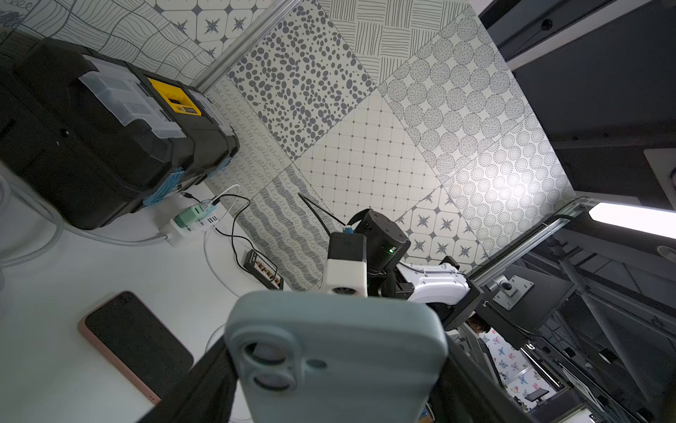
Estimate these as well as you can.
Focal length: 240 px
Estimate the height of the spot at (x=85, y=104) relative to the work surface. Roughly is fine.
14 centimeters
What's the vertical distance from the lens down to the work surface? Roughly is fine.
35 centimeters
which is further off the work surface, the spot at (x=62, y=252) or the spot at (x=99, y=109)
the spot at (x=99, y=109)
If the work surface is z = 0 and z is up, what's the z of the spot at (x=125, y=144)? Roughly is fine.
14 centimeters
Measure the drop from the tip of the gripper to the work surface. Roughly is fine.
31 centimeters
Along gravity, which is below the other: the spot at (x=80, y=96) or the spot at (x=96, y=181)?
the spot at (x=96, y=181)
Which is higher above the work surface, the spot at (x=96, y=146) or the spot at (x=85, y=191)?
the spot at (x=96, y=146)
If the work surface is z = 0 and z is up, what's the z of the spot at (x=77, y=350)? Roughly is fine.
0 centimeters
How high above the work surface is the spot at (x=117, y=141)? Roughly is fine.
14 centimeters
